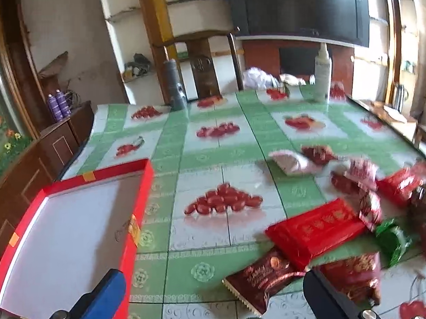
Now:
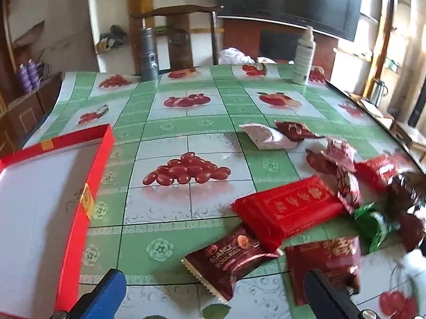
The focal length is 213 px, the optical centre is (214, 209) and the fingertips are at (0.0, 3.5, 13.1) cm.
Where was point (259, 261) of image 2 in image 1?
[289, 279]
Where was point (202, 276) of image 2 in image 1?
[240, 294]
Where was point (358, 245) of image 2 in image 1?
[378, 260]
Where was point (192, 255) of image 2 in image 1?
[231, 276]
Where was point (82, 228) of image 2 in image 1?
[131, 254]
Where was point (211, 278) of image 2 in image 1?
[248, 295]
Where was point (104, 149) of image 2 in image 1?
[146, 182]
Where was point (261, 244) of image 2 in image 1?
[290, 264]
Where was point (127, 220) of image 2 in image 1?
[172, 246]
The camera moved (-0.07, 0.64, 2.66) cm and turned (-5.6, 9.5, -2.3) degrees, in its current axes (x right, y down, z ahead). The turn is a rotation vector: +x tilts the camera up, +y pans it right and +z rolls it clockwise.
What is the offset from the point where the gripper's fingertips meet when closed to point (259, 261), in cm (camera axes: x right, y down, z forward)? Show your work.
In image 1: (289, 279)
Lens distortion: too large to triangulate
Estimated depth ≈ 15.9 cm
Right of the camera ≈ 3.5 cm
Down from the camera ≈ 4.1 cm
From the fingertips = (right, down, depth) − fingertips = (3.5, 4.1, 15.9) − (0.0, 3.5, 13.1) = (3.5, 0.6, 2.8) cm
Would closing now pinch that exact spot? no
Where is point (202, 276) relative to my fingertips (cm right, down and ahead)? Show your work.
In image 1: (240, 294)
Lens distortion: small
Corrected for the turn = (240, 294) rotated by (5.6, -9.5, 2.3) degrees = (201, 271)
Disparity in y = 271 − 276 = -5 px, too small to triangulate
Estimated depth ≈ 14.5 cm
Right of the camera ≈ -0.9 cm
Down from the camera ≈ 4.8 cm
From the fingertips = (right, down, depth) − fingertips = (-0.9, 4.8, 14.5) − (0.0, 3.5, 13.1) = (-0.9, 1.3, 1.4) cm
Would closing now pinch that exact spot? maybe
